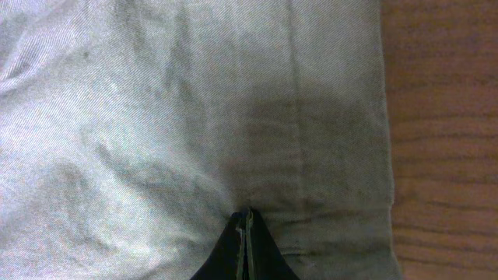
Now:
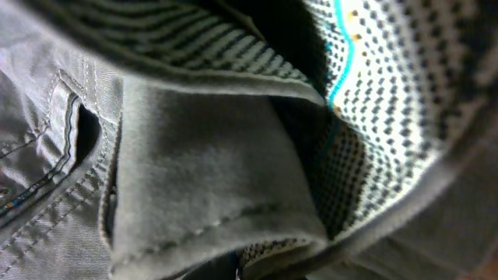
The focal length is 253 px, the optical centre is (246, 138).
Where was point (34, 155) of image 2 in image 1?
out of view
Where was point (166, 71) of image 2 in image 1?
moved
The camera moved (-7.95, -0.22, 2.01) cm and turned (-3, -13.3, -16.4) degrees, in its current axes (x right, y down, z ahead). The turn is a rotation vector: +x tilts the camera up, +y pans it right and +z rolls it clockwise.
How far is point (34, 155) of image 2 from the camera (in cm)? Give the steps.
Match in image 1: out of view, so can't triangulate
Depth ≈ 19.7 cm
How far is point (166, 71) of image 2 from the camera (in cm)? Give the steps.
Match in image 1: it moved, so can't triangulate
Depth ≈ 5.8 cm
